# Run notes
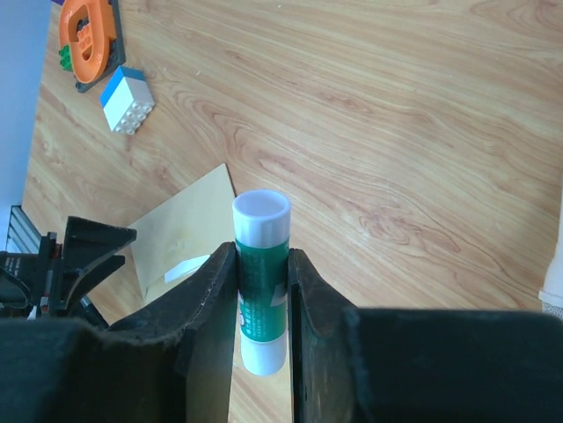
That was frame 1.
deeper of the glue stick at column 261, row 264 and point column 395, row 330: the glue stick at column 261, row 264
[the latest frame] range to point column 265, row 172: 383 millimetres
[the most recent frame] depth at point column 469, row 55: 267 millimetres
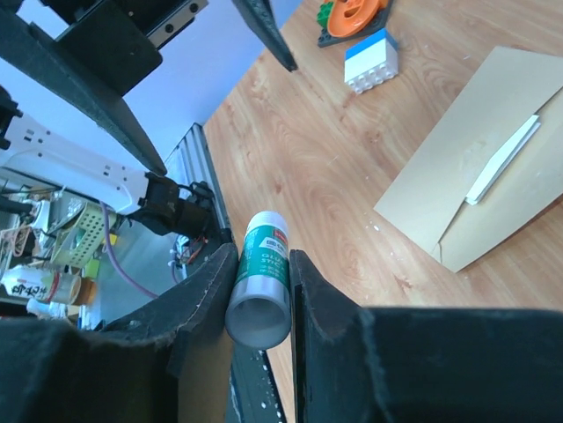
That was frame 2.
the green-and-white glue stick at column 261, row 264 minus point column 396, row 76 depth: -369 millimetres
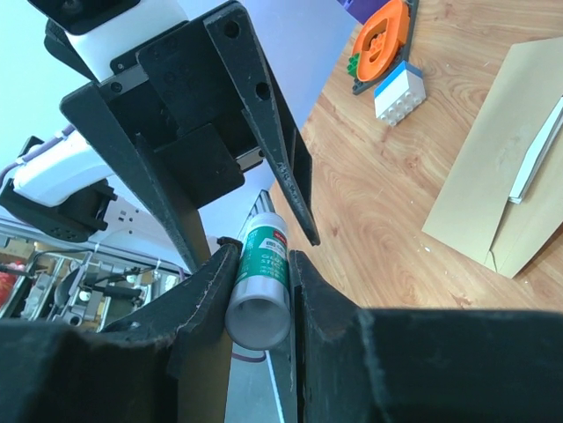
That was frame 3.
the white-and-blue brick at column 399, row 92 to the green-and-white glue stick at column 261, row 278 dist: 457 millimetres
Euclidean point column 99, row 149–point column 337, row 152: 528 millimetres
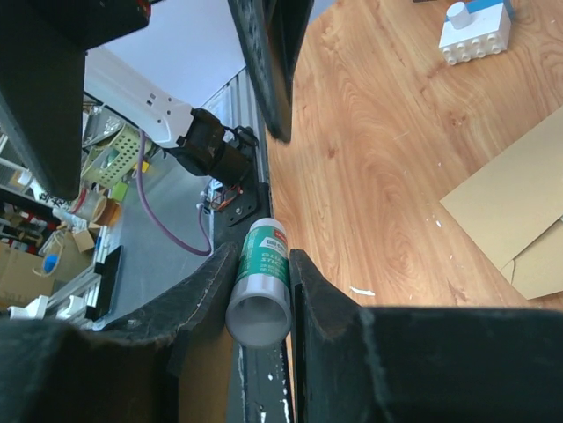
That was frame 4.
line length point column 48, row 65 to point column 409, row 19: 524 millimetres
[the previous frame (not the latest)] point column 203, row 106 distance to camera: 213 millimetres
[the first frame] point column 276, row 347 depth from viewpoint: 154 millimetres
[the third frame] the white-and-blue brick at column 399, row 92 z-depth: 503 millimetres
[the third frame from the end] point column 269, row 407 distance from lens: 456 millimetres
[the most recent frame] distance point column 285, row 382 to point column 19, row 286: 3843 millimetres
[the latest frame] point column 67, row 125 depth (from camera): 154 millimetres
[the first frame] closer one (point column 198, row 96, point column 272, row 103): point column 272, row 103
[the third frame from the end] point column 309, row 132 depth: 584 millimetres
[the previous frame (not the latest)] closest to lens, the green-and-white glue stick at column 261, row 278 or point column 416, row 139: the green-and-white glue stick at column 261, row 278
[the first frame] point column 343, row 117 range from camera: 329 millimetres
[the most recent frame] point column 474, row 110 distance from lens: 409 millimetres
